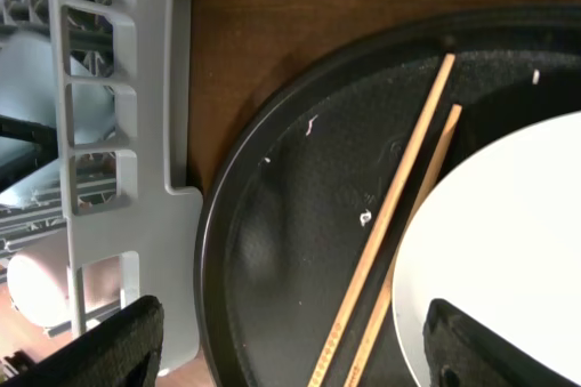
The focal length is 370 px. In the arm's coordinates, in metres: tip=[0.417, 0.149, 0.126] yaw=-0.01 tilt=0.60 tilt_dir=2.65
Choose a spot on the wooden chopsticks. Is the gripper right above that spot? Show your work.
Wooden chopsticks: at (382, 225)
Spot straight below the gripper: (406, 219)
Error right in the picture ≈ -0.017 m
Error up in the picture ≈ -0.010 m
Picture right, in the arm's axes = (cos(yaw), sin(yaw)) = (cos(-0.01), sin(-0.01)) = (1.000, -0.010)
Picture up, in the arm's axes = (-sin(yaw), cos(yaw)) = (0.010, 1.000)
Move = error right × picture right + error up × picture up = -0.017 × (1.000, -0.010) + (-0.010) × (0.010, 1.000) = (-0.017, -0.010) m
New position = tip + move = (0.417, 0.149) + (-0.017, -0.010) = (0.400, 0.139) m
Length of the move = √((-0.017)² + (-0.010)²) = 0.01972 m
Lined up (within 0.02 m)? 0.01972 < 0.02, so yes
